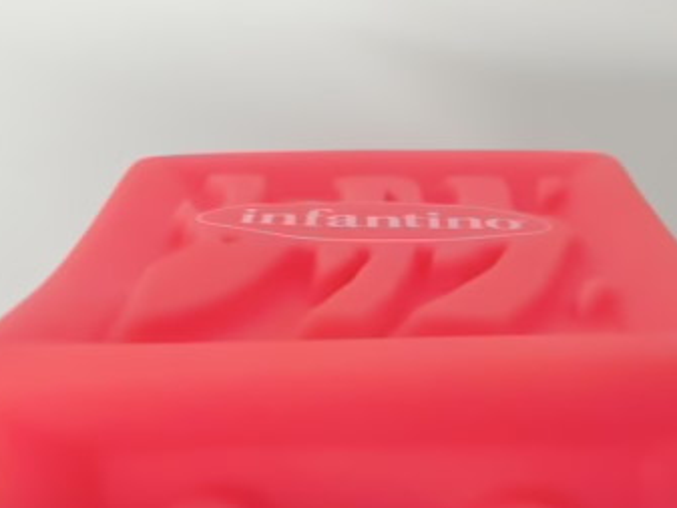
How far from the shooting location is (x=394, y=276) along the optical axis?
8.4cm

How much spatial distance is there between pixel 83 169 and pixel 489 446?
0.13m

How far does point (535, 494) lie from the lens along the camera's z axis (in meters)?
0.07

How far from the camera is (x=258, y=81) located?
0.18 meters

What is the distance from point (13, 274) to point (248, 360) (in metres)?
0.13

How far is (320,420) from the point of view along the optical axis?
0.232 feet

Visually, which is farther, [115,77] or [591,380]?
[115,77]

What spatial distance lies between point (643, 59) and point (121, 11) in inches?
3.59

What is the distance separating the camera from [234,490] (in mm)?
73

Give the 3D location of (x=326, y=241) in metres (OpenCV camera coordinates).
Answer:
(-0.001, -0.001, 0.088)

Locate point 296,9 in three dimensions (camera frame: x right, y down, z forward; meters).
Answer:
(-0.007, -0.042, 0.174)

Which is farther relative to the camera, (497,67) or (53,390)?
(497,67)

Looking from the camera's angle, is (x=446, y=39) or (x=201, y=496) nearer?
(x=201, y=496)

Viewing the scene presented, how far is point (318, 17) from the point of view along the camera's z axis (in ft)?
0.57

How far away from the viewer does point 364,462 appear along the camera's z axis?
0.07m

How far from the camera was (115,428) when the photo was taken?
7.1 centimetres

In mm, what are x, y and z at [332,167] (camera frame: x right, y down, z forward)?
(-1, -9, 107)

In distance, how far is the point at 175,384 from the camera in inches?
2.77

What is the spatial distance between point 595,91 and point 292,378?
0.12 meters
